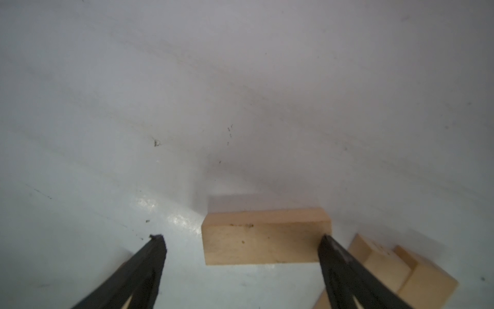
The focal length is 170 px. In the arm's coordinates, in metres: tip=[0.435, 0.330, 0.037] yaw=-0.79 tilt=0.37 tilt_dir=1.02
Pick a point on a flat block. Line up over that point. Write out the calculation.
Flat block: at (265, 237)
Going straight down, the gripper lands at: (240, 235)
Gap right in the image ≈ 0.014 m
Gap up in the image ≈ 0.000 m
Image right, in the arm's axes = (cos(yaw), sin(yaw)) = (cos(-0.79), sin(-0.79)) = (0.704, -0.710)
Image up, in the arm's axes = (-sin(yaw), cos(yaw)) = (0.710, 0.704)
Move = gap right × image right + gap up × image up = 0.014 × (0.704, -0.710) + 0.000 × (0.710, 0.704) = (0.010, -0.010) m
New position = tip + move = (0.435, 0.330) + (0.010, -0.010) = (0.445, 0.320) m
Length of the move = √(0.010² + (-0.010)²) = 0.014 m
Lined up before moving (within 0.02 m)? 0.014 < 0.02, so yes
